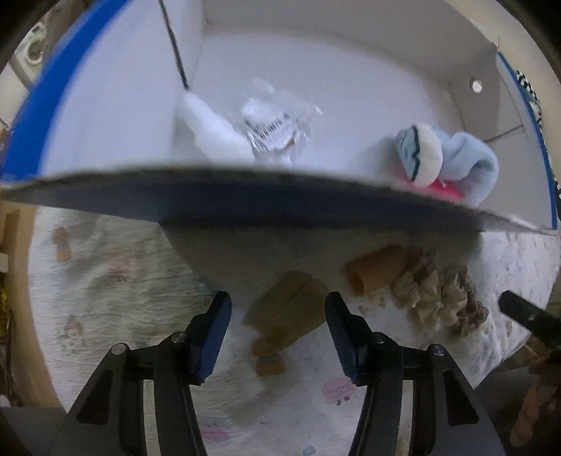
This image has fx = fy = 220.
Question: How far off is point (152, 247) from whoever took this picture?
A. 25.2 centimetres B. 12.1 centimetres
Answer: B. 12.1 centimetres

Question: How far off is point (269, 290) from whoever took this picture?
A. 12.9 centimetres B. 7.3 centimetres C. 23.0 centimetres D. 40.8 centimetres
Answer: A. 12.9 centimetres

Question: How far off is point (196, 154) from whoever took this picture?
A. 13.0 centimetres B. 25.9 centimetres C. 51.6 centimetres
Answer: A. 13.0 centimetres

Question: How far off is point (248, 277) from whoever took this picture?
A. 24.3 centimetres B. 12.9 centimetres
Answer: B. 12.9 centimetres

